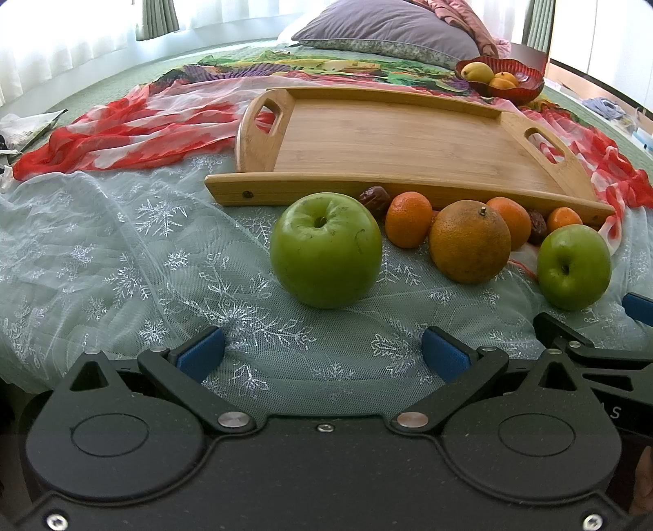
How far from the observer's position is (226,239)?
189mm

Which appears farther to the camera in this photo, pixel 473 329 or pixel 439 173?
pixel 439 173

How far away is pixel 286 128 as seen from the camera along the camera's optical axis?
30.3 centimetres

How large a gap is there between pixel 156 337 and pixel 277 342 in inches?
2.60

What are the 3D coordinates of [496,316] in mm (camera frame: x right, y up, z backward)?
(97, -34, -152)

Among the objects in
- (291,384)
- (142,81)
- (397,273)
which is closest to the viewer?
(291,384)

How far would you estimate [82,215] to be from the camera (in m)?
0.218

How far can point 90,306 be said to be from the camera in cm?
15.0

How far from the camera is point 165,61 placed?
1082 millimetres

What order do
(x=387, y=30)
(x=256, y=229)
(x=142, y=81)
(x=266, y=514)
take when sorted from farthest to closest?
(x=387, y=30) → (x=142, y=81) → (x=256, y=229) → (x=266, y=514)

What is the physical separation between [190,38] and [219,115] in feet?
5.316

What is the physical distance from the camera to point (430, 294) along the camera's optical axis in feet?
0.534

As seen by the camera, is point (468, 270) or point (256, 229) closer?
point (468, 270)

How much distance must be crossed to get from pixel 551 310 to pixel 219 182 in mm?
240

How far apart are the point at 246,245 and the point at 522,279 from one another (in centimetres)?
18.0

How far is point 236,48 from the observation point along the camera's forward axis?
105.5cm

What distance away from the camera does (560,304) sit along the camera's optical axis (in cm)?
15.0

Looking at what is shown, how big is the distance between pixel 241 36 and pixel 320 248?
180.1 centimetres

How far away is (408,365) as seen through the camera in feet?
0.433

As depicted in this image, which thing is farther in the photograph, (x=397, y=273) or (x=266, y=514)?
(x=397, y=273)

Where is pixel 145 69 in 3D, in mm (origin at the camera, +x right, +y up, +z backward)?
(-798, 836, -985)

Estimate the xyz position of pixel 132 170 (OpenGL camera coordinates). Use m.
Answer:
(-0.204, 0.092, -0.268)

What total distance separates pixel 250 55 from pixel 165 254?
0.971 m
